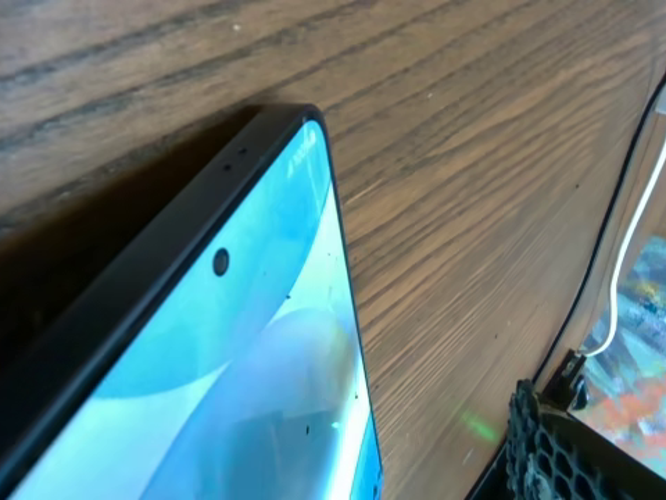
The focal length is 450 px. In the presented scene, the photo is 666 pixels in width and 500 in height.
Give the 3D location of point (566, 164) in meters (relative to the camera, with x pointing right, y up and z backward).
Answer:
(0.118, 0.043, -0.217)

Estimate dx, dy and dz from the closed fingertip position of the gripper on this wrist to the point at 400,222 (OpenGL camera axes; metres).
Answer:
(0.012, 0.041, -0.031)

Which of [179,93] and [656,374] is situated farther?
[656,374]

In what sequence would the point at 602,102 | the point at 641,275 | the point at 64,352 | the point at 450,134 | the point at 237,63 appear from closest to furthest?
1. the point at 64,352
2. the point at 237,63
3. the point at 450,134
4. the point at 602,102
5. the point at 641,275

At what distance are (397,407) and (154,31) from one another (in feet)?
0.512

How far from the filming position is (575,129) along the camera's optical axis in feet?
0.673

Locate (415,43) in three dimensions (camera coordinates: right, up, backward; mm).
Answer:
(19, 47, -101)

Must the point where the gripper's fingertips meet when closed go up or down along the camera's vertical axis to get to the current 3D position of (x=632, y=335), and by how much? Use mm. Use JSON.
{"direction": "down", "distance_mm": 143}

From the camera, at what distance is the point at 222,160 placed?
0.070 meters

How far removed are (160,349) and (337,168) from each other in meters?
0.057

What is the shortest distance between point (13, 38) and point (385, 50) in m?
0.066

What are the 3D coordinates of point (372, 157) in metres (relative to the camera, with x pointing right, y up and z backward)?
(0.009, 0.022, -0.106)

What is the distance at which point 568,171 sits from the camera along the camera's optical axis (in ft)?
0.732

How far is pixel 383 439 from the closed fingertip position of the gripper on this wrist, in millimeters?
96

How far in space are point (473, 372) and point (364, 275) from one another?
0.478 ft

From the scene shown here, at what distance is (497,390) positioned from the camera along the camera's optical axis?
298mm

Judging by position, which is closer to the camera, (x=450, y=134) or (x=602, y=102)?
(x=450, y=134)

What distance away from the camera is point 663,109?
1.043ft

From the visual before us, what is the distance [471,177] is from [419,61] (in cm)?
5.3

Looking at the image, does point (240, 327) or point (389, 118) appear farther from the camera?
point (389, 118)

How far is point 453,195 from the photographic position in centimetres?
14.2

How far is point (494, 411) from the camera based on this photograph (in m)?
0.315

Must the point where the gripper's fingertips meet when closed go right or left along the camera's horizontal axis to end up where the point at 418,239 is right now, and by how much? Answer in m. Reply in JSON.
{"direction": "right", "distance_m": 0.019}

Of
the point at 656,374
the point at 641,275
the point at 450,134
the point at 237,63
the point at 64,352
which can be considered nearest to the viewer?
the point at 64,352

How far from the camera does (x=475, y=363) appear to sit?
0.765 feet

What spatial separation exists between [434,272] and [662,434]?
3.677 feet

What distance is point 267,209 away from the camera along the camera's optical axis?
0.227 ft
